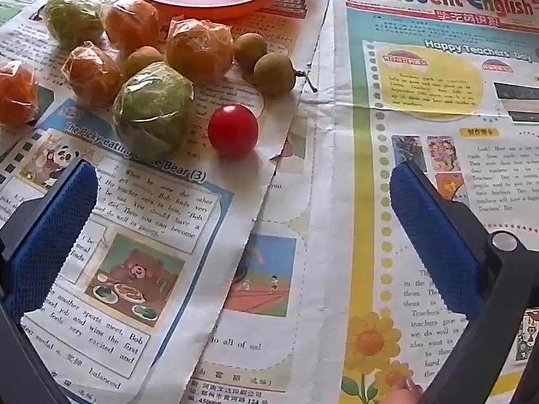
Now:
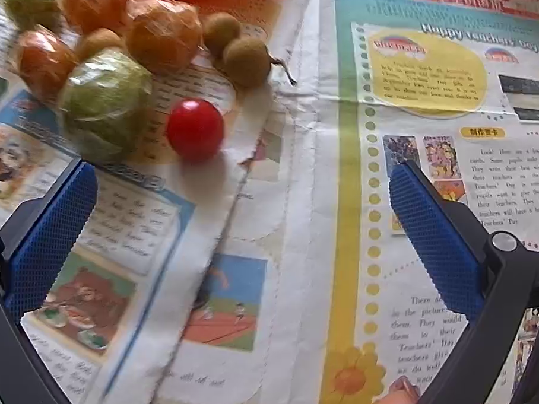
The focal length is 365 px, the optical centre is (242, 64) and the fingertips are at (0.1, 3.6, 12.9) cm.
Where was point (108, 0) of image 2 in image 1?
[149, 20]
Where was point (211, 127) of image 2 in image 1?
[247, 128]
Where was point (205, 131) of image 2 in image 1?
[243, 131]
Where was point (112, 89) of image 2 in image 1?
[162, 95]
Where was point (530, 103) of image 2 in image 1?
[523, 107]
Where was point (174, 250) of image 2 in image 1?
[216, 232]
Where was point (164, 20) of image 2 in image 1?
[202, 37]
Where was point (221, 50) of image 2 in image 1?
[252, 64]
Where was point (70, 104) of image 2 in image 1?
[126, 108]
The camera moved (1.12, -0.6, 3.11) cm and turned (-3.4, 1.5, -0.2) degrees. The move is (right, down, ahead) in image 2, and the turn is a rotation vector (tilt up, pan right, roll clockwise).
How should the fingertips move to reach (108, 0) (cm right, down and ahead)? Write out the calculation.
In image 1: (149, 20)
Lens distortion: too large to triangulate
Depth ≈ 21.0 cm
Right of the camera ≈ -8.2 cm
Down from the camera ≈ -3.9 cm
Offset = (right, down, depth) - fingertips = (-8.2, -3.9, 21.0) - (0.1, 3.6, 12.9) = (-8.3, -7.5, 8.1) cm
Between the fingers? no
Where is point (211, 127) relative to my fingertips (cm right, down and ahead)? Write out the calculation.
In image 1: (247, 128)
Lens distortion: small
Corrected for the turn = (247, 128) rotated by (3.4, -1.5, 0.2) degrees = (237, 106)
Shift in x = 237 - 211 = 26 px
Pixels from centre = 237 - 242 = -5 px
Depth = (focal length × move right - pixels from centre × move ahead) / shift = (365 × 1.12 - (-5) × 3.11) / 26 = (408.8 - (-15.55)) / 26 = 424.35 / 26 = 16.3 cm
Right of the camera = (x - centre x) × depth / focal length = (211 - 242) × 16.3 / 365 = -1.4 cm
Down from the camera = (y - centre y) × depth / focal length = (127 - 64) × 16.3 / 365 = 2.8 cm
Offset = (right, down, depth) - fingertips = (-1.4, 2.8, 16.3) - (0.1, 3.6, 12.9) = (-1.5, -0.8, 3.4) cm
Between the fingers? no
